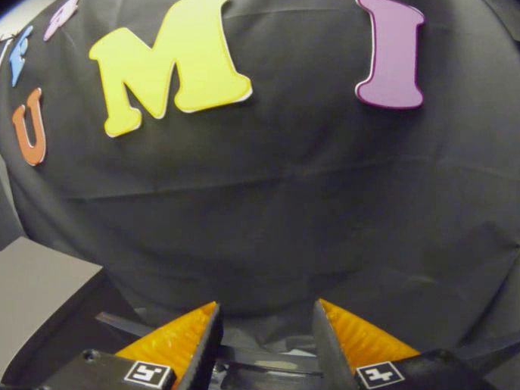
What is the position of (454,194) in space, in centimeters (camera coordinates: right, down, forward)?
(41.2, -1.2, 39.6)

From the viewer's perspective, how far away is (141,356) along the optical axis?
7.3 cm

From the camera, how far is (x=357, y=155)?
0.44 m

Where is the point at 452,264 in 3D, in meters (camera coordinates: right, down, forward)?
(0.471, 0.186, 0.434)

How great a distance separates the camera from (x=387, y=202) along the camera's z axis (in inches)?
18.59

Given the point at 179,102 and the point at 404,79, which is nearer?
the point at 404,79

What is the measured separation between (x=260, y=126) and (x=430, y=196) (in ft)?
1.28

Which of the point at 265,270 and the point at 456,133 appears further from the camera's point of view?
the point at 265,270

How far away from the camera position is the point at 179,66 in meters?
0.39

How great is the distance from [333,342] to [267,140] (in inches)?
16.35

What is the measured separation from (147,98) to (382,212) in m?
0.58

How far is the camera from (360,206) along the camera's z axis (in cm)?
49.1

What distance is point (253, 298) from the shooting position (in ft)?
2.35

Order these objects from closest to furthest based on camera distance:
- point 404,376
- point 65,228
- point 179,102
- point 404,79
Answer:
1. point 404,376
2. point 404,79
3. point 179,102
4. point 65,228

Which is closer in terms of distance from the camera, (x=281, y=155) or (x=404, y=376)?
(x=404, y=376)

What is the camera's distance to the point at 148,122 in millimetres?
467

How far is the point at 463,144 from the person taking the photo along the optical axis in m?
0.35

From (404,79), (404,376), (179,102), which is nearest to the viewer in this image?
(404,376)

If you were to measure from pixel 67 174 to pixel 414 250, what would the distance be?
103.9 centimetres

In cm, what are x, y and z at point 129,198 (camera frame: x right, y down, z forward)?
(-34.7, 0.3, 58.5)

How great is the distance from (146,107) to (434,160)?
23.92 inches

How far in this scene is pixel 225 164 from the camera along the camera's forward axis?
491 millimetres

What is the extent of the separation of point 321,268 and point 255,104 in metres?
0.48
